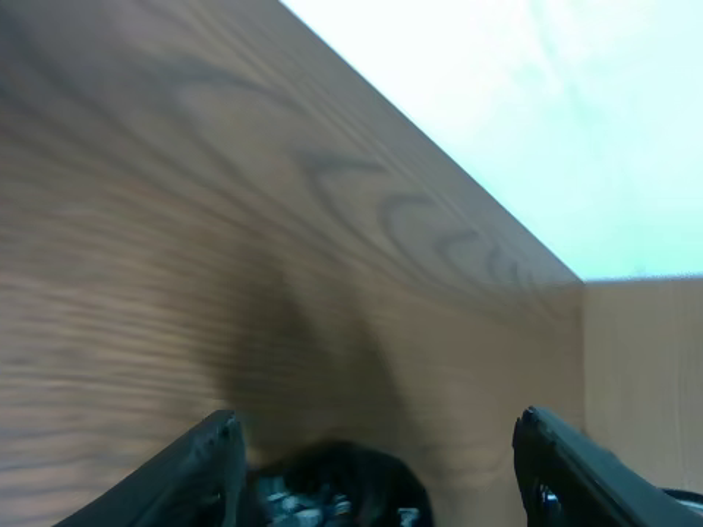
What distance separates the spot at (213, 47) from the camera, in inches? In this image, the depth of the spot at (213, 47) is roughly 10.8 inches.
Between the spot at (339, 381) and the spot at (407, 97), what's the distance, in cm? The estimated distance from the spot at (407, 97) to the spot at (339, 381) is 24.8 centimetres.
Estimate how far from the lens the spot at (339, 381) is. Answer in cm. The camera is separated from the spot at (339, 381) by 34.0 centimetres.
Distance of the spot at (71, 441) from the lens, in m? The z-distance from the camera to the spot at (71, 441) is 0.201 metres.
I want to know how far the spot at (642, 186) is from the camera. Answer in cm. From where the picture was taken, the spot at (642, 186) is about 53.6 centimetres away.
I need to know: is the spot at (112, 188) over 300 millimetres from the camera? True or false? false
